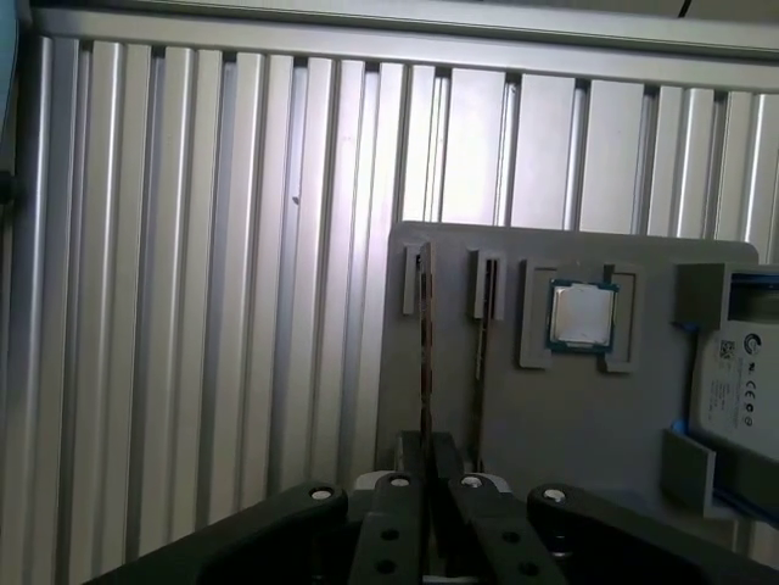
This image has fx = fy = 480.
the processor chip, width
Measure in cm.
3.4

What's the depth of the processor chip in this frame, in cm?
25.2

